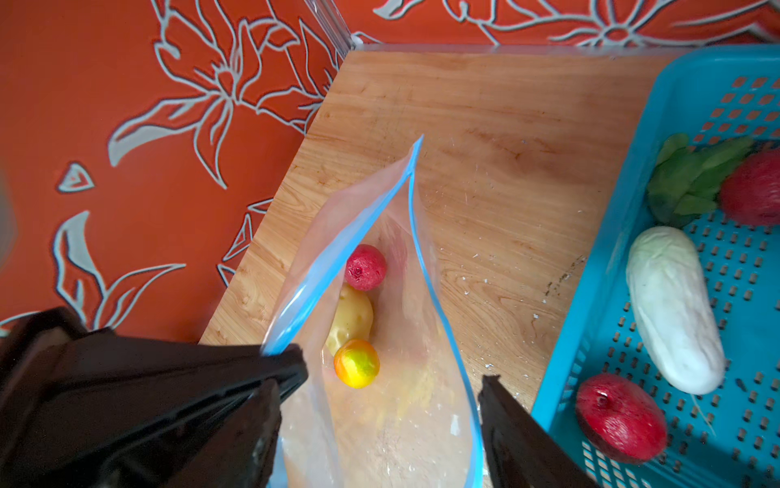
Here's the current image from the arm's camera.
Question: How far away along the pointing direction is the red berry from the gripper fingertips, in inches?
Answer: approx. 10in

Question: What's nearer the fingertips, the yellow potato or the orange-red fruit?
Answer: the orange-red fruit

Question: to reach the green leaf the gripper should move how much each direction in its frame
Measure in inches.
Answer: 12in to the right / 1in up / 7in forward

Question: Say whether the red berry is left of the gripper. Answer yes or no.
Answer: yes

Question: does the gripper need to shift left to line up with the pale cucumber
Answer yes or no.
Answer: no

